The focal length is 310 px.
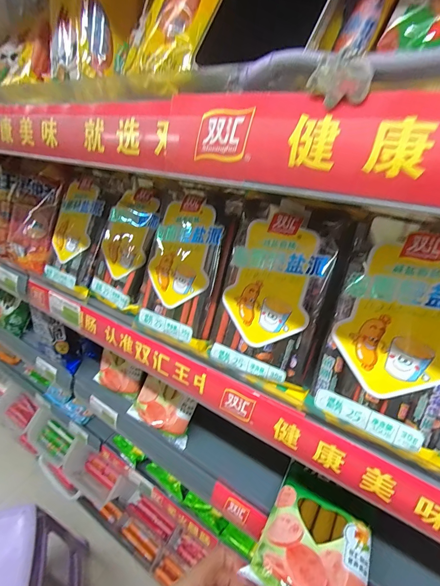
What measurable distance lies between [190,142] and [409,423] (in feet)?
0.87

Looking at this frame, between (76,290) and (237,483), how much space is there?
0.39 m

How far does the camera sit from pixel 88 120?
0.812 ft

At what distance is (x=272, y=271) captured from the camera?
303 mm

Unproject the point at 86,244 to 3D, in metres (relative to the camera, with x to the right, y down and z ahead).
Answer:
(-0.190, -0.069, 0.443)

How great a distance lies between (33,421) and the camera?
1.05 metres

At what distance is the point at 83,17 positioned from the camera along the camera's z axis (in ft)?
0.97

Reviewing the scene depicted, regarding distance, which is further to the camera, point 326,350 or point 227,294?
point 227,294

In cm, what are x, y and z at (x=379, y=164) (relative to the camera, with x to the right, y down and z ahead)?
(7.5, -6.1, 14.7)

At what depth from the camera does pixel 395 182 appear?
0.15m

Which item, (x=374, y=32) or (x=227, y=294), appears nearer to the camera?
(x=374, y=32)

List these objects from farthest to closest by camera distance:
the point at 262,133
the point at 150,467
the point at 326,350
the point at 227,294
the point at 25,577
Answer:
the point at 25,577
the point at 150,467
the point at 227,294
the point at 326,350
the point at 262,133

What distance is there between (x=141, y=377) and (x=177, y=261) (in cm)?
30.2

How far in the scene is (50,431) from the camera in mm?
1027

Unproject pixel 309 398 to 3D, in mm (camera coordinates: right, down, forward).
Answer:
(82, 97, 286)

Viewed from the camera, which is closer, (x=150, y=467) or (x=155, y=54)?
(x=155, y=54)

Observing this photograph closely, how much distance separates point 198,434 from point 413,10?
553 mm

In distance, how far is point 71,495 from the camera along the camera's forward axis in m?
1.11

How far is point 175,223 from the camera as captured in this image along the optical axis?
0.36m

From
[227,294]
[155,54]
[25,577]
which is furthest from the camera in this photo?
[25,577]

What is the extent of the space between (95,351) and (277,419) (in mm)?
497

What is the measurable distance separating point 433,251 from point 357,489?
8.14 inches

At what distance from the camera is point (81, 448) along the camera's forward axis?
0.95m
